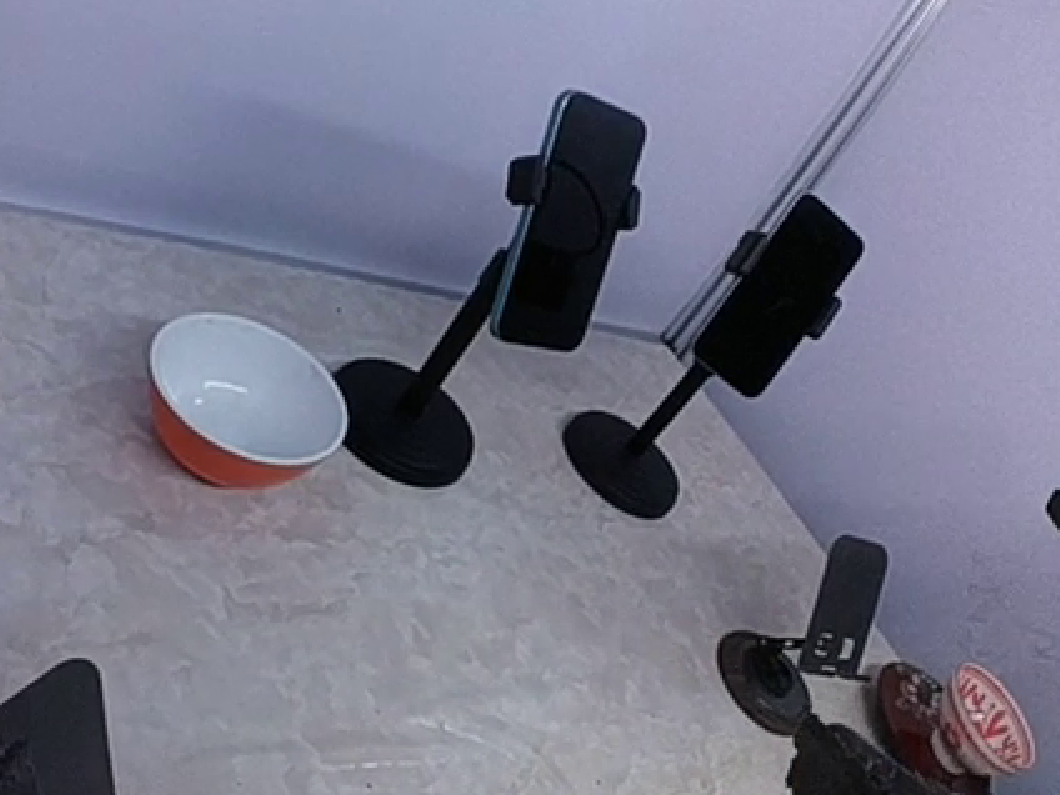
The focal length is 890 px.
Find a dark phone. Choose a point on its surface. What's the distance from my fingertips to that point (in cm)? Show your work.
Where the fingertips would meet: pixel (418, 793), depth ≈ 9.4 cm
Dark phone: pixel (591, 153), depth ≈ 47.8 cm
Forward = object depth - fingertip depth = 47.8 - 9.4 = 38.4 cm
Right of the fingertips ≈ 10.1 cm
Down from the fingertips ≈ -16.4 cm
Straight-line distance = √(forward² + right² + down²) = √(38.4² + 10.1² + (-16.4)²) = 43.0 cm
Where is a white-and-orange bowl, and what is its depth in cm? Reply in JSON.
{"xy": [246, 406], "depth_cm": 51.7}
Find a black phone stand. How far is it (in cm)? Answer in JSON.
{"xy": [408, 436], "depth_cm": 59.1}
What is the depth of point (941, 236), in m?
0.816
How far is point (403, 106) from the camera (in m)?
0.695
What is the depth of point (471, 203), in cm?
79.8
